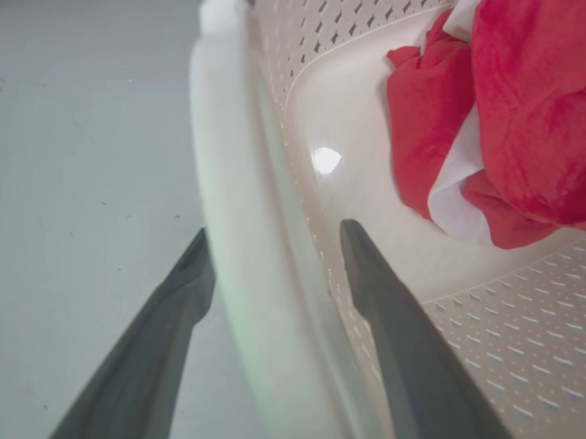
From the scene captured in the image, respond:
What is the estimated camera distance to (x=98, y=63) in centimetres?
22.0

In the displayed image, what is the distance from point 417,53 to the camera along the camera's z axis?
213 mm

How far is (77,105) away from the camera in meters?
0.22

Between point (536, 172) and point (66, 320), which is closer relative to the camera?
point (536, 172)

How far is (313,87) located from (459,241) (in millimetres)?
165

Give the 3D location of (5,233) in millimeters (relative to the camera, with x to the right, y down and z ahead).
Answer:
(-239, 12, 237)

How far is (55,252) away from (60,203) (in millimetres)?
41

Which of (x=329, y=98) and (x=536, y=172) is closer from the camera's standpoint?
(x=536, y=172)

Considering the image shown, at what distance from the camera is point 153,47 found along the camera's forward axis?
0.719 feet

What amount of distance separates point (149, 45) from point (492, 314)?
31.7cm

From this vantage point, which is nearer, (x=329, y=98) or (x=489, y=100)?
(x=489, y=100)

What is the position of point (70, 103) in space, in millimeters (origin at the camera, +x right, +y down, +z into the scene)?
(-174, -90, 224)

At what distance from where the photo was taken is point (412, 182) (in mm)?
223

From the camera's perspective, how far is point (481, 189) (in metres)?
0.20

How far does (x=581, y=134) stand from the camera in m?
0.15

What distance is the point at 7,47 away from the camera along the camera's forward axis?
0.711 feet

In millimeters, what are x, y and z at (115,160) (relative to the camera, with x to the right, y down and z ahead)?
(-139, -47, 231)

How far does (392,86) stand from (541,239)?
16.0cm

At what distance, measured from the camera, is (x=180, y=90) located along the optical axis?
224 millimetres

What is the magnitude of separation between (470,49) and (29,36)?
31.5 centimetres

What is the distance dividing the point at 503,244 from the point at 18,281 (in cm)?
39.2
